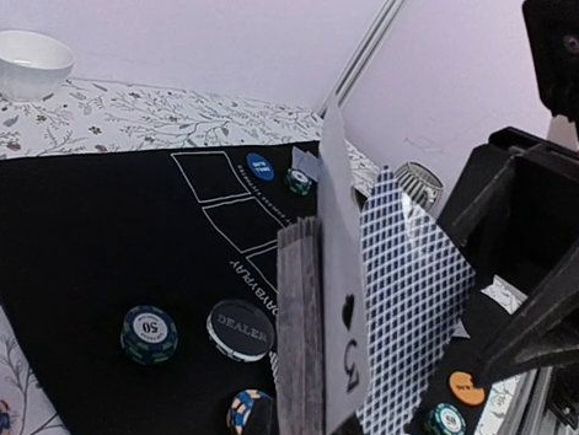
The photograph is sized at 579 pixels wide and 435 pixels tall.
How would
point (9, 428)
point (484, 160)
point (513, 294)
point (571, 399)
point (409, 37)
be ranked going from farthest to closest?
point (409, 37) > point (513, 294) > point (571, 399) > point (9, 428) > point (484, 160)

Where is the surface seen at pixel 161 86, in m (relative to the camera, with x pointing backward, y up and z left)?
(-0.663, 0.220, 0.217)

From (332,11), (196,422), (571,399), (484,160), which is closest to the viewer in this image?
(484,160)

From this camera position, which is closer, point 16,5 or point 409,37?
point 16,5

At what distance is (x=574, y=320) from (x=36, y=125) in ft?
1.686

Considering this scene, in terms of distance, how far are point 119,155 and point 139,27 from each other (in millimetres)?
265

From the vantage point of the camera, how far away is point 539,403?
0.476 metres

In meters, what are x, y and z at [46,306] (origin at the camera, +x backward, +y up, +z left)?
(-0.266, -0.066, 0.177)

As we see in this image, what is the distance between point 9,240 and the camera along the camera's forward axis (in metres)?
0.282

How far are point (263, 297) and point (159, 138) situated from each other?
27.0cm

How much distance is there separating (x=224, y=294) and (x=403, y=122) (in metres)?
0.685

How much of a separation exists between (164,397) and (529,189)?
0.258 m

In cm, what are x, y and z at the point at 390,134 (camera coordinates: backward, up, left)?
(-93.8, 19.1, -23.3)

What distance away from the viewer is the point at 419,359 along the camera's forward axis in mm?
120

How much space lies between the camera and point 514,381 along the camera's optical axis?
1.619ft

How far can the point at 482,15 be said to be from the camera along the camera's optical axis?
760 mm

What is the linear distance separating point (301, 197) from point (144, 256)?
29.4cm

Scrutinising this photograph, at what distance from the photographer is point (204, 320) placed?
34.1 centimetres

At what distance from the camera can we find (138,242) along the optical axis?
36.4 centimetres

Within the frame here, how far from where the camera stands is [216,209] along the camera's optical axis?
46.9cm

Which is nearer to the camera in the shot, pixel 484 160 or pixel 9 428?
pixel 484 160

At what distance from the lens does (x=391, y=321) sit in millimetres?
117

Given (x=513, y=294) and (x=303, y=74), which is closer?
(x=513, y=294)
